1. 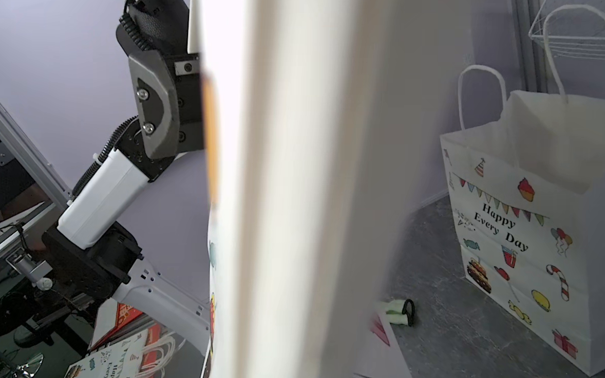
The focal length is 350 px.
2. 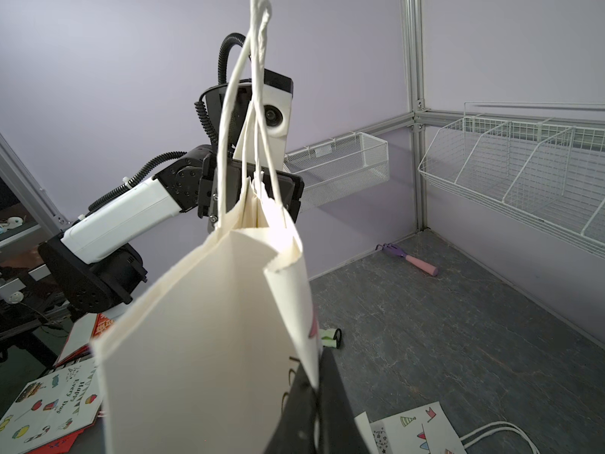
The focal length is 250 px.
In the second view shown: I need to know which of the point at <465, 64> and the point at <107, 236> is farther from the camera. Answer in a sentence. From the camera's viewpoint, the farther of the point at <465, 64> and the point at <107, 236> is the point at <465, 64>.
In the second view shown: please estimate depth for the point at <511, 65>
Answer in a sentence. From where the picture was taken, the point at <511, 65> is about 48.6 cm away.
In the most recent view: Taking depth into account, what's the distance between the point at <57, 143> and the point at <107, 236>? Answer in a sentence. The estimated distance from the point at <107, 236> to the point at <57, 143> is 46.0 cm.
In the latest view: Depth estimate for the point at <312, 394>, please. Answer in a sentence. The point at <312, 394> appears at a camera distance of 7.3 cm.
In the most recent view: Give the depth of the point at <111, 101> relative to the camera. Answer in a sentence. The camera is separated from the point at <111, 101> by 59.5 cm.
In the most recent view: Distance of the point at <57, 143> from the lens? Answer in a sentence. Looking through the camera, the point at <57, 143> is about 60.3 cm away.
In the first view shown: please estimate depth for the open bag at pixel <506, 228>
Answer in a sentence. The distance from the camera to the open bag at pixel <506, 228> is 48.9 cm.
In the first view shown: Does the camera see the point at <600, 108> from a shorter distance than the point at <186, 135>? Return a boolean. false
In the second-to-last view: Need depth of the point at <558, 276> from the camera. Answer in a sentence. From the lens, the point at <558, 276> is about 44.4 cm away.
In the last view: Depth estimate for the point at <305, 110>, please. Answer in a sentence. The point at <305, 110> appears at a camera distance of 70.3 cm.
